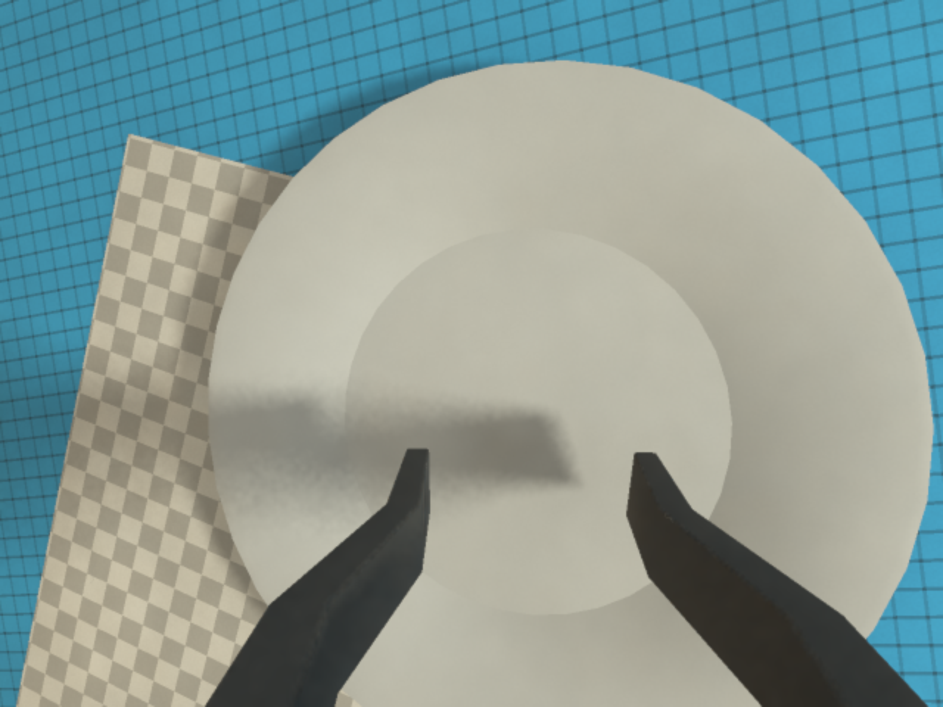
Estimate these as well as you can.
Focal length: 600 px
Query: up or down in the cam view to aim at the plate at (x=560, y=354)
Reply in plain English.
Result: In the wrist camera image, pointing straight at the plate requires the gripper to move up.
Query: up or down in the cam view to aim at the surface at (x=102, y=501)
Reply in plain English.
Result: In the wrist camera image, pointing straight at the surface at (x=102, y=501) requires the gripper to move down.
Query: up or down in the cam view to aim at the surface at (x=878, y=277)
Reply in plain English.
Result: In the wrist camera image, pointing straight at the surface at (x=878, y=277) requires the gripper to move up.
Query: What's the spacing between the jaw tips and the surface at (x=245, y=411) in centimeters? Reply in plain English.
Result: The distance separating the surface at (x=245, y=411) from the fingertips is 10.1 cm.
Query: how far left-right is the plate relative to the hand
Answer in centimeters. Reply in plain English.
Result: The off-center distance of the plate from the gripper centerline is 1.1 cm to the right.
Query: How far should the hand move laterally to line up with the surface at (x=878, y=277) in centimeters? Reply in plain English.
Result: The off-center distance of the surface at (x=878, y=277) from the gripper centerline is 8.8 cm to the right.
